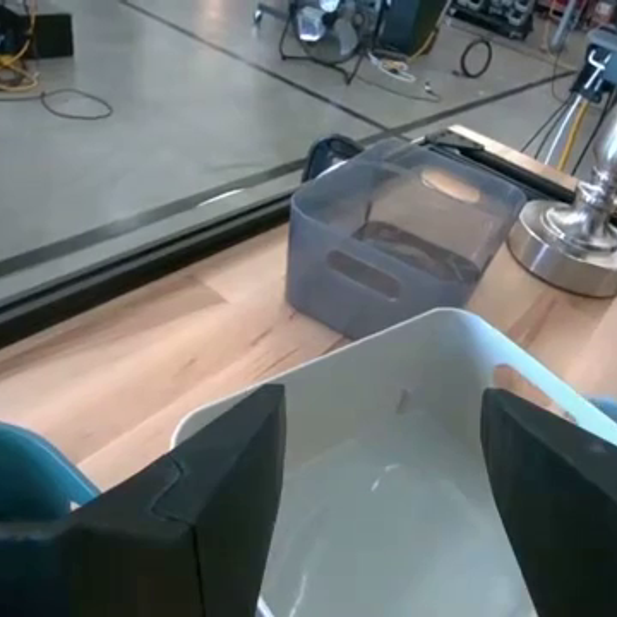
claw tip to the white tray at (415,412) distance = 25.1 cm
